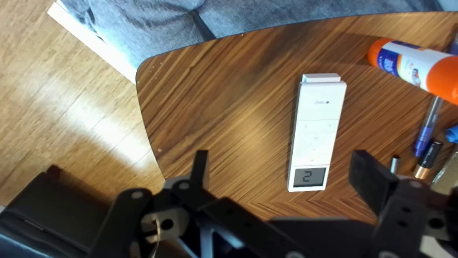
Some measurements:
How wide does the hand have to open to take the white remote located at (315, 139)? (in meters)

Approximately 0.046 m

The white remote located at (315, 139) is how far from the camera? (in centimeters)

Approximately 27.5 cm

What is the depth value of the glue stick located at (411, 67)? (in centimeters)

Approximately 19.0 cm

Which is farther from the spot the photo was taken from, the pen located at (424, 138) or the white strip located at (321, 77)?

The pen

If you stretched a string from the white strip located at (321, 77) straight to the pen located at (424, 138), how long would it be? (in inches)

Approximately 5.6 in

